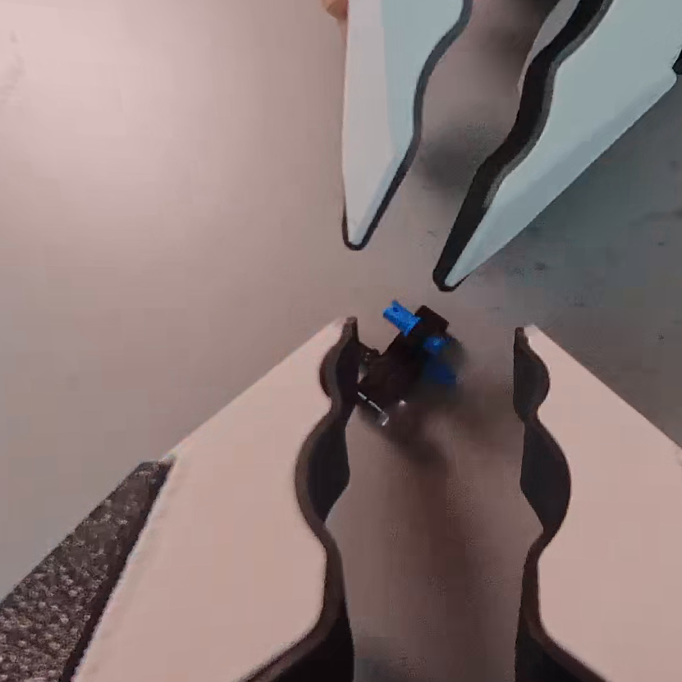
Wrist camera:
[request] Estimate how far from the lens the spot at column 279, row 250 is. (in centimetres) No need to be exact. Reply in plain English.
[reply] 19 centimeters.
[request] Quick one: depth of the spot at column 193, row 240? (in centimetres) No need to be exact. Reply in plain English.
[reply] Maybe 19 centimeters.
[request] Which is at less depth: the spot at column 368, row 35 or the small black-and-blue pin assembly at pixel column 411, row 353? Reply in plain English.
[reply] the spot at column 368, row 35
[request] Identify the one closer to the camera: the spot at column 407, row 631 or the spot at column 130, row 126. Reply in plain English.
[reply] The spot at column 407, row 631 is nearer the lens.
